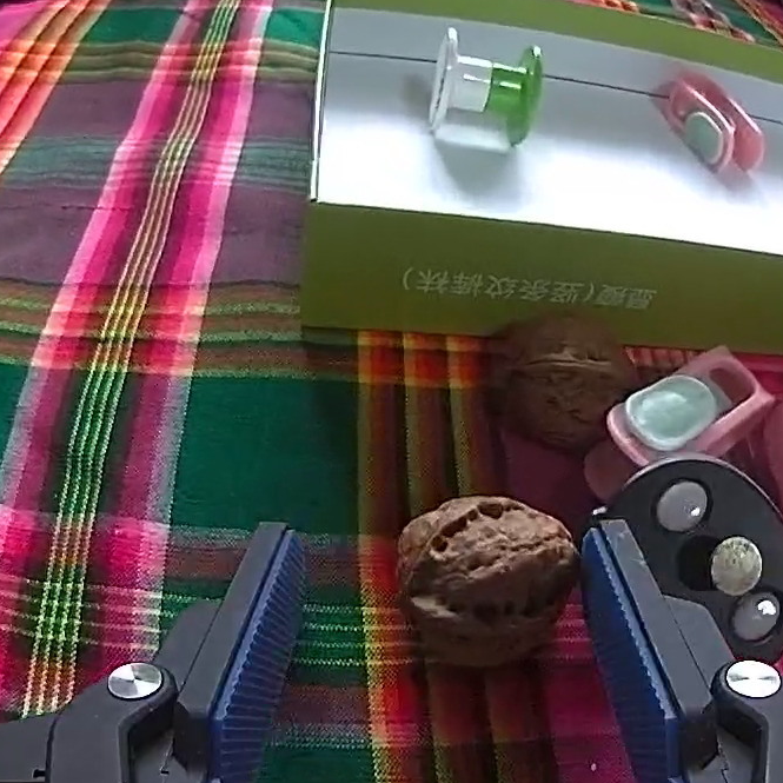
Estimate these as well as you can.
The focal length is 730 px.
Which has fewer pixel columns between it and the image's right edge: the pink clip or the green spool? The pink clip
From the viewpoint of someone standing in front of the camera but facing away from the lens, on which side, left or right, does the brown walnut sit relative to the black disc? Left
In the camera image, which one lacks the other on its right side: the pink clip or the brown walnut? The pink clip
Once the image is turned upside down by a half-turn rotation, is the black disc on the right or left of the green spool? Left
Should someone behind the camera, looking the same way, grab the green-and-white box near column 631, row 298 with their left or right hand to avoid reaching across their body? Right
